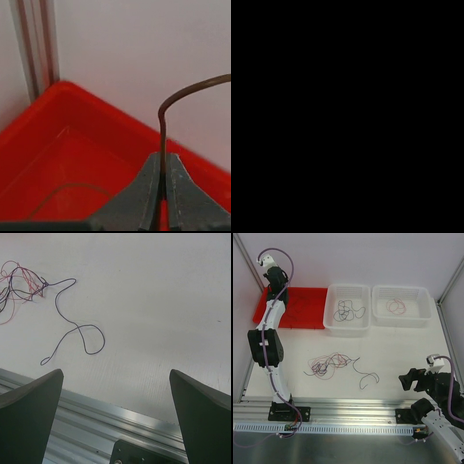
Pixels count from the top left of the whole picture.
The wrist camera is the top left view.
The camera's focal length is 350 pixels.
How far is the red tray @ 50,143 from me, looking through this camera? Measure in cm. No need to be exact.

48

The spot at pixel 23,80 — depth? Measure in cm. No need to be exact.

44

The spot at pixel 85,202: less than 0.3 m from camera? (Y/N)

N

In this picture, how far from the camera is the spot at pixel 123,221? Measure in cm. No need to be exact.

8

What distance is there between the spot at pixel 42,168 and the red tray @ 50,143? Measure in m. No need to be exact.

0.04

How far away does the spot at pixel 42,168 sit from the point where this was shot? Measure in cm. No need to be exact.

47

